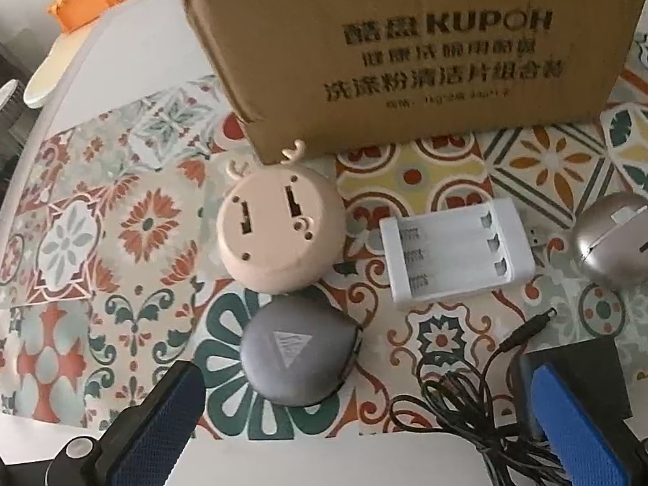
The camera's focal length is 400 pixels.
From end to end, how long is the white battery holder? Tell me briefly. About 0.074 metres, I think.
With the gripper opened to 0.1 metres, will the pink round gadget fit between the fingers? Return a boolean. True
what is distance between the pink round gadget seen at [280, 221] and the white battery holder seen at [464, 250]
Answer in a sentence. It comes to 0.096 metres.
